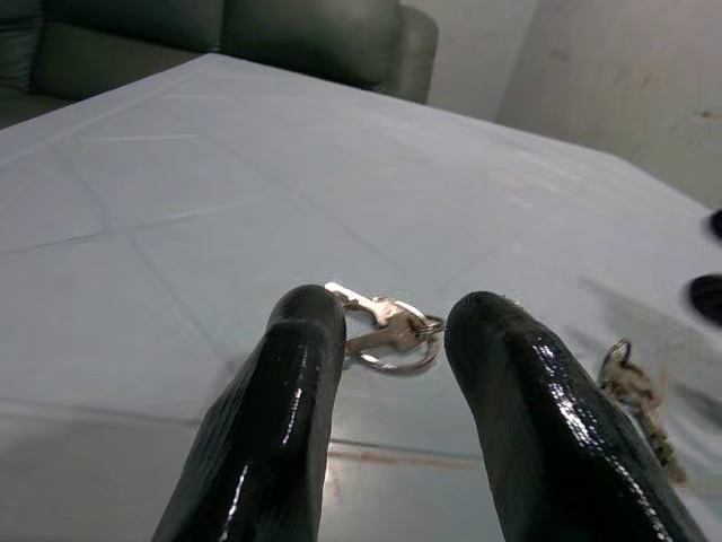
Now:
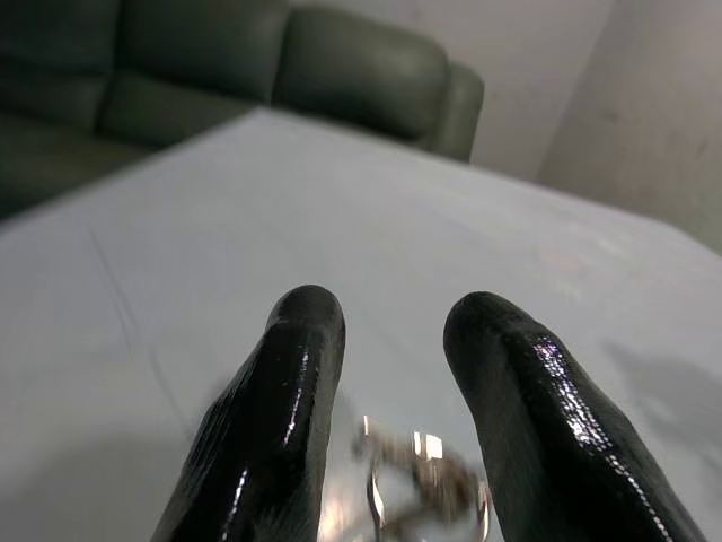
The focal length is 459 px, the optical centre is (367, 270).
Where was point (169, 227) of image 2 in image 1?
[131, 148]
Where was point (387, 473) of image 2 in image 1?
[356, 324]
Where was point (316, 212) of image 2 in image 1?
[276, 139]
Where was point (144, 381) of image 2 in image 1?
[127, 262]
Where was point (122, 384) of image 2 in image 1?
[106, 264]
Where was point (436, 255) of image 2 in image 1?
[394, 173]
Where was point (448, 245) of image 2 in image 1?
[405, 166]
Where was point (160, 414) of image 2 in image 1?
[146, 285]
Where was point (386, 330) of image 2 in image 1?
[350, 227]
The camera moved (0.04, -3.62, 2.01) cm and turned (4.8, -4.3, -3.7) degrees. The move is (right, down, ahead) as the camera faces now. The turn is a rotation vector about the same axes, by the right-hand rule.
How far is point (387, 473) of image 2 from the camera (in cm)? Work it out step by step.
Same point in image 1: (356, 324)
Lens distortion: small
Corrected for the turn = (356, 324) rotated by (-4.8, 4.3, 3.7) degrees = (386, 364)
Parallax in y = 364 - 473 = -109 px
Pixels from centre = 364 - 270 = 94 px
Depth = (focal length · move down - pixels from centre · move ahead) / parallax = (459 · (-3.62) - 94 · 2.01) / (-109) = (-1661.58 - 188.94) / (-109) = -1850.52 / (-109) = 17.0 cm
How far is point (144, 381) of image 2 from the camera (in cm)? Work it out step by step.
Same point in image 1: (127, 262)
Lens distortion: small
Corrected for the turn = (127, 262) rotated by (-4.8, 4.3, 3.7) degrees = (169, 286)
Parallax in y = 286 - 381 = -95 px
Pixels from centre = 286 - 270 = 16 px
Depth = (focal length · move down - pixels from centre · move ahead) / parallax = (459 · (-3.62) - 16 · 2.01) / (-95) = (-1661.58 - 32.16) / (-95) = -1693.74 / (-95) = 17.8 cm
